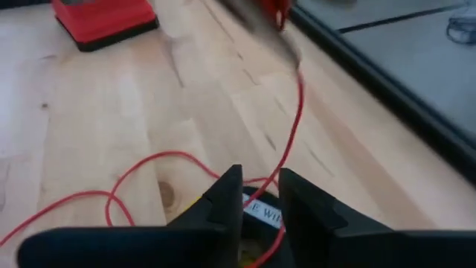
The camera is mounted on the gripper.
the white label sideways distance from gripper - 4 mm to the right.
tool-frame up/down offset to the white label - 34 mm down.
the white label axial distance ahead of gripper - 18 mm.
